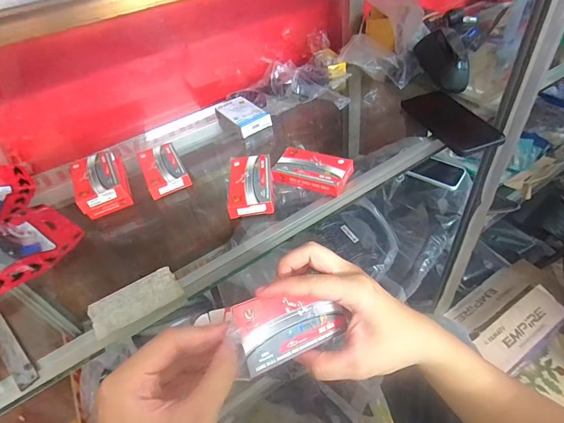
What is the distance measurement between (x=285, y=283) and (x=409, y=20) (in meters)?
0.545

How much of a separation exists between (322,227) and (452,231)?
275 mm

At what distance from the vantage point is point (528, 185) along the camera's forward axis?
82.9 centimetres

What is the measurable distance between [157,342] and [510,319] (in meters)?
0.964

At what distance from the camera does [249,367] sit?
27.3 centimetres

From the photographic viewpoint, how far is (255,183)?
0.456 m

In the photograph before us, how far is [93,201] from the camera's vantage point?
0.459 metres

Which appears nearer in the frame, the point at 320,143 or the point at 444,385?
the point at 444,385

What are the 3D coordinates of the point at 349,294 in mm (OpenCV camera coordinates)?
(54, 66, 276)

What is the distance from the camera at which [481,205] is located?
2.022 ft

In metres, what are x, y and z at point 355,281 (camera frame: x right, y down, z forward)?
(0.060, 0.057, 0.281)

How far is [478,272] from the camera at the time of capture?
3.461ft

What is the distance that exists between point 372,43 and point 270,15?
0.254m

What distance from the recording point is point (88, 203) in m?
0.457

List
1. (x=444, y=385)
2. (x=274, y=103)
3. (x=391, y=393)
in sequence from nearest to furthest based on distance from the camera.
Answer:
1. (x=444, y=385)
2. (x=391, y=393)
3. (x=274, y=103)

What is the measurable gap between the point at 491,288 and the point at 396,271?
44.9 centimetres

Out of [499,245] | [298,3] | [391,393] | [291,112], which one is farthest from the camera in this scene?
[499,245]

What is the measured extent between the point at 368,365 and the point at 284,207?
578 millimetres

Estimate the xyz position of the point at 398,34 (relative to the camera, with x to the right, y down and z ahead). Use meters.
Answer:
(0.218, -0.333, 0.618)

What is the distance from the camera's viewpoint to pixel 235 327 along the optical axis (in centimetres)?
27.5

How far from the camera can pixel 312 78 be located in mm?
639

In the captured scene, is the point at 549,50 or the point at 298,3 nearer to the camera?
the point at 549,50

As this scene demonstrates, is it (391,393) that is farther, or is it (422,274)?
(422,274)
